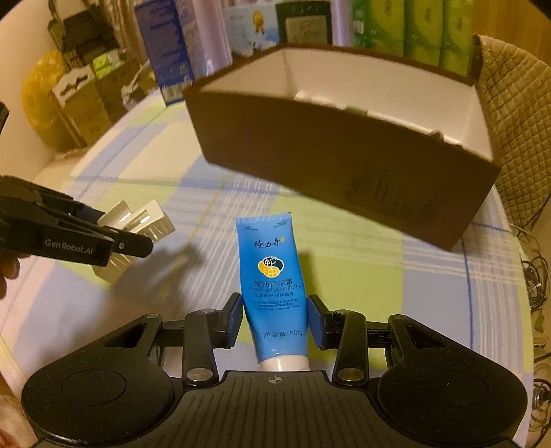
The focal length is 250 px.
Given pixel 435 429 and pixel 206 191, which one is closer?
pixel 435 429

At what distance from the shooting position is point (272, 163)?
0.931 feet

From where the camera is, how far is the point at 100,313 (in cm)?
23.1

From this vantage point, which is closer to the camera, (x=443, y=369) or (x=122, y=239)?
(x=443, y=369)

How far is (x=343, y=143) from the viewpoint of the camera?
210mm

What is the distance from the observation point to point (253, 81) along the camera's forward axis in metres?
0.36

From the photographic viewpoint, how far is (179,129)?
1.454ft

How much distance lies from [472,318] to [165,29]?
0.69 metres

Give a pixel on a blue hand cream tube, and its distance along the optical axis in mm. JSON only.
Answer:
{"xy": [273, 282], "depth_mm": 152}

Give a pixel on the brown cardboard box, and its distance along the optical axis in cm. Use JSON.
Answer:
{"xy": [337, 165], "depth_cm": 23.4}

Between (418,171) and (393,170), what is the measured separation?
0.077 feet

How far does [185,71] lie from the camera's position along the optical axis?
1.533 feet

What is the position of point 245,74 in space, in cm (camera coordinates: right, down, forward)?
(-4.5, -25.4, 33.9)

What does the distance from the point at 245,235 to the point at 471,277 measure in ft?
0.74

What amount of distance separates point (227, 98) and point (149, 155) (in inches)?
9.44

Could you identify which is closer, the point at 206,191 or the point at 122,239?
the point at 122,239

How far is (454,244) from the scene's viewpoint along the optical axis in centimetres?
21.4

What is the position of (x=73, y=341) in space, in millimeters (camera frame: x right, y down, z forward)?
(-229, 117, 209)

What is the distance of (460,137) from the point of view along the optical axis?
0.32 m
